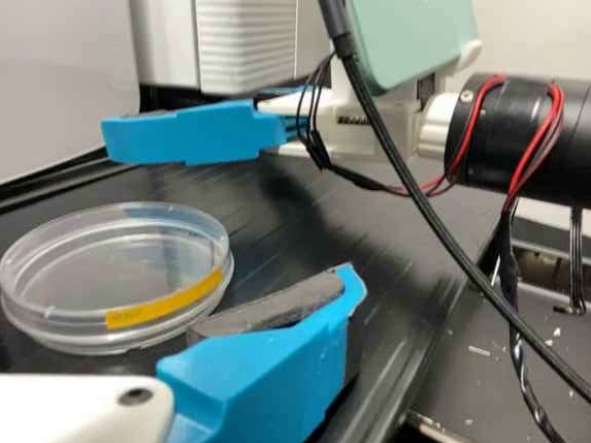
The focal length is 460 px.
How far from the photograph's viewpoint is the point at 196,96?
465mm

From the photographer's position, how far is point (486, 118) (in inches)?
8.13

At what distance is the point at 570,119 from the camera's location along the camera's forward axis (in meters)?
0.194

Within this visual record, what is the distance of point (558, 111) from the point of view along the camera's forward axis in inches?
7.64

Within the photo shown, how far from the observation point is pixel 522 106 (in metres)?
0.201

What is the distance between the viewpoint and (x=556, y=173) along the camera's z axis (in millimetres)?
200

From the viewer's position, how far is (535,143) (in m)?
0.196

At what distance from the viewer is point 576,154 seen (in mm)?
193

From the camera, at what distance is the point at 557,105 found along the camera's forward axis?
195 mm
